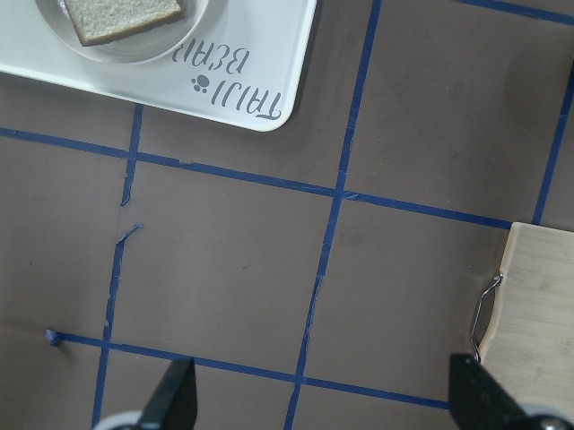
Check the wrist cam and decide if the hand goes up or down to aim at the bread near <102, 21>.
Answer: up
Estimate the distance between the fingertips and the dark brown crust near <100, 40>. Use centimeters.
Answer: 43 centimeters
How far does the hand need to go straight ahead to be even with the bread near <102, 21>? Use centimeters.
Answer: 30 centimeters
The bread near <102, 21> sideways from the fingers: how far? Use centimeters.
Answer: left: 21 centimeters
